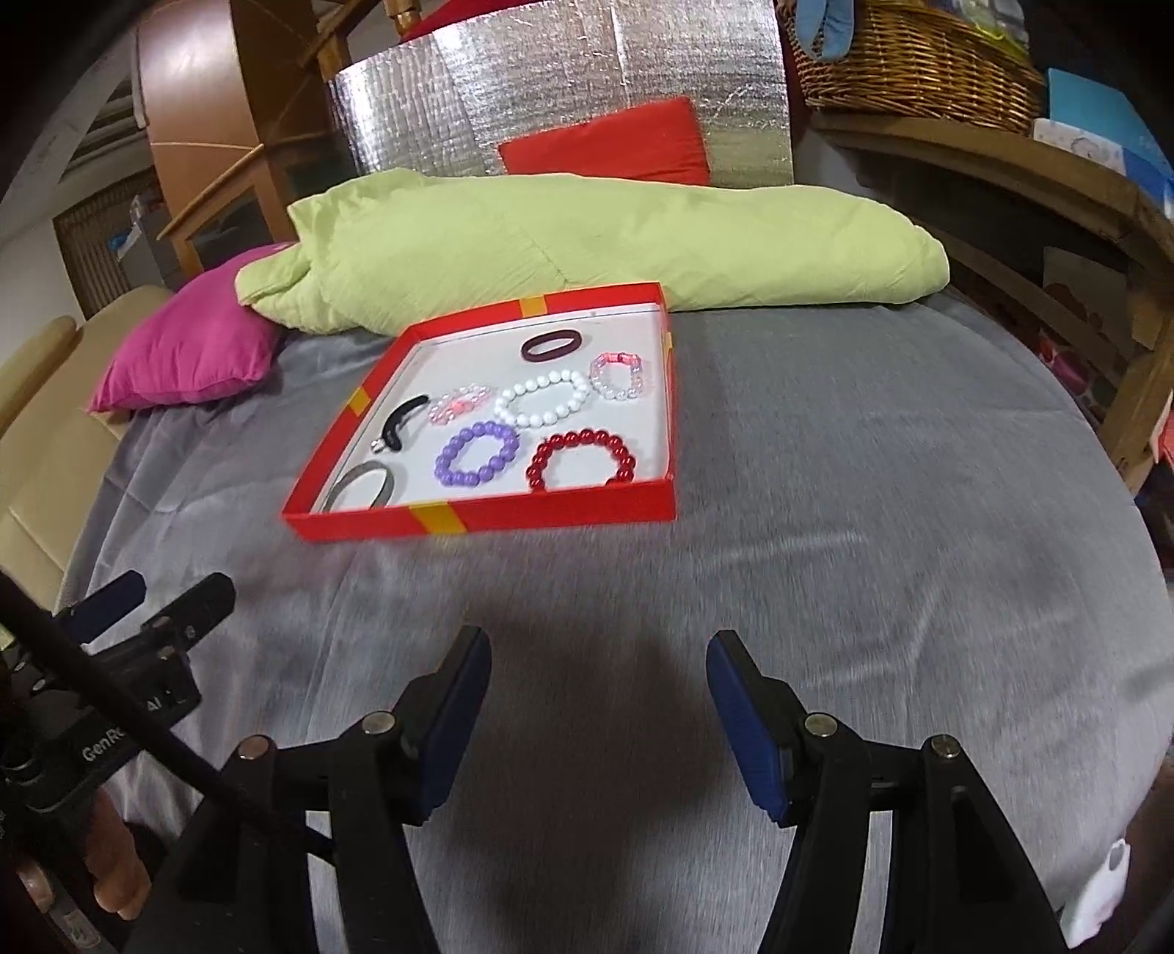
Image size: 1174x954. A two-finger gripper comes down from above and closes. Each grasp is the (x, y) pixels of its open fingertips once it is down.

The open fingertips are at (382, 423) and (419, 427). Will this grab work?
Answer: Yes

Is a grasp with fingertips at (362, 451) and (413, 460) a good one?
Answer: No

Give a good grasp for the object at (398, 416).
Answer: [[370, 450], [442, 396]]

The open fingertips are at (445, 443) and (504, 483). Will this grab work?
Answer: Yes

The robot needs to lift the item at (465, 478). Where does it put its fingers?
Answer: [[485, 415], [500, 498]]

